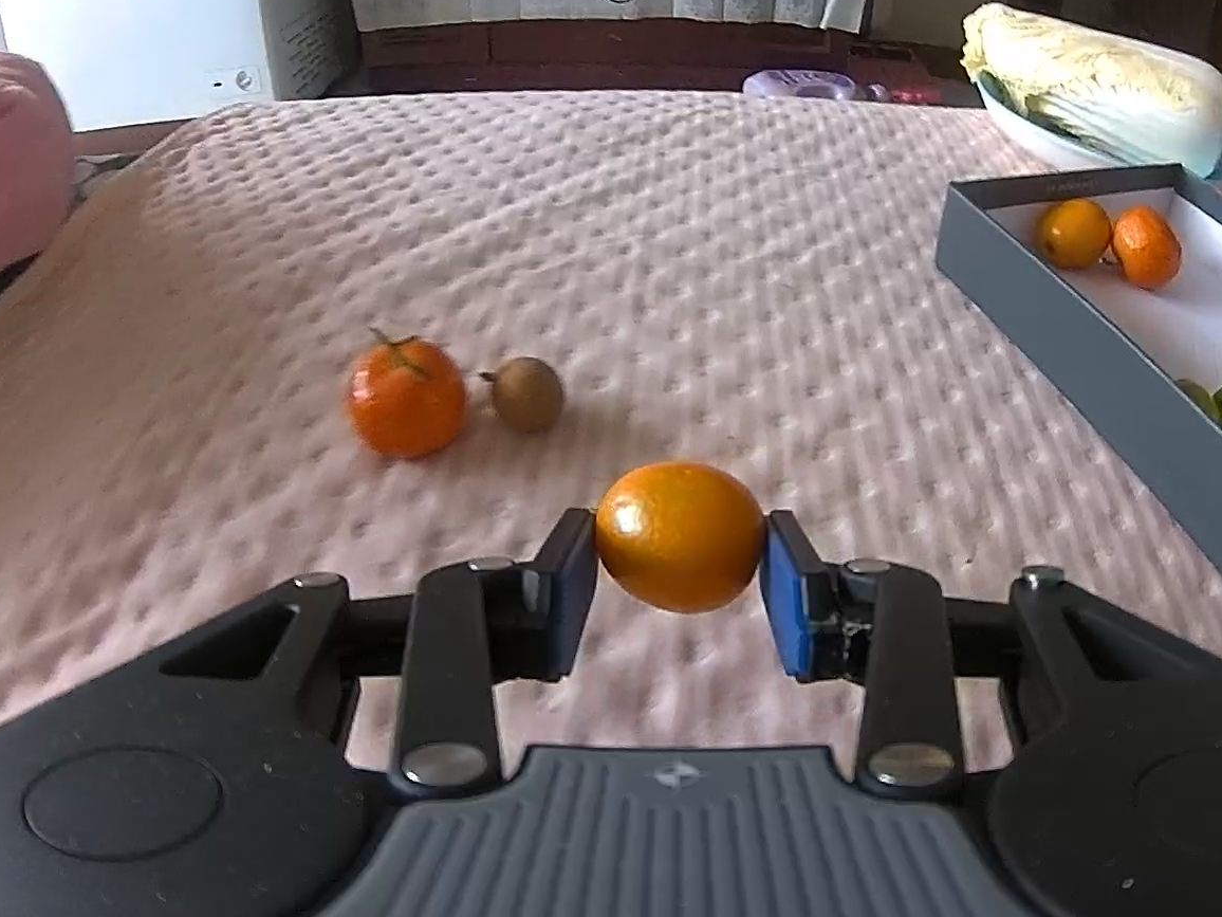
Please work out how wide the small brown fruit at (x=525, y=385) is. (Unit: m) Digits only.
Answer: 0.023
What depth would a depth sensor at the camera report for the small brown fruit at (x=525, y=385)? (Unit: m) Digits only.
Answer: 0.249
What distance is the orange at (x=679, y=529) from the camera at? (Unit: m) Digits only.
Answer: 0.140
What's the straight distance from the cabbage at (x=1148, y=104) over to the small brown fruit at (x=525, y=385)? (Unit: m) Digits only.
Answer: 0.410
